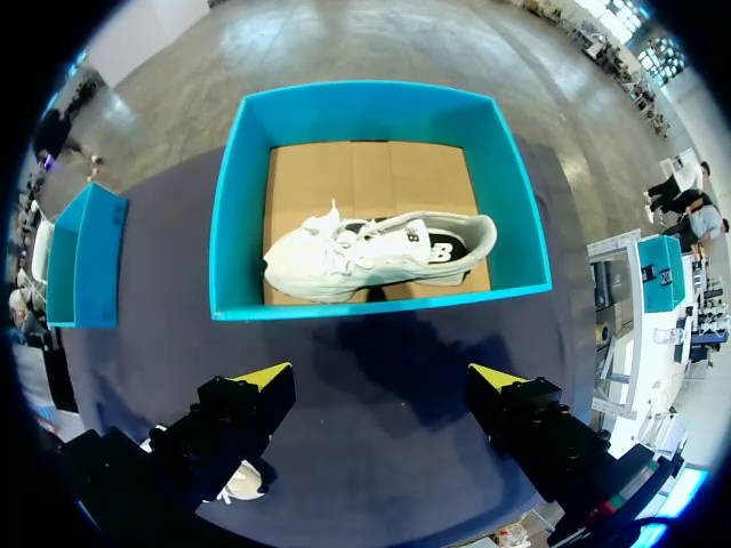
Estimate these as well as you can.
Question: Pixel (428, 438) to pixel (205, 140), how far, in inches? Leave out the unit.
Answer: 28.6

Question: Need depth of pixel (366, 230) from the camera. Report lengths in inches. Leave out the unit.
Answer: 10.3

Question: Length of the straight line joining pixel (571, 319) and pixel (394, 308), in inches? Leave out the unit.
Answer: 17.0

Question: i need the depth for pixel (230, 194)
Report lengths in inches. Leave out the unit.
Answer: 8.8

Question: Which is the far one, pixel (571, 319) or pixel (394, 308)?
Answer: pixel (571, 319)

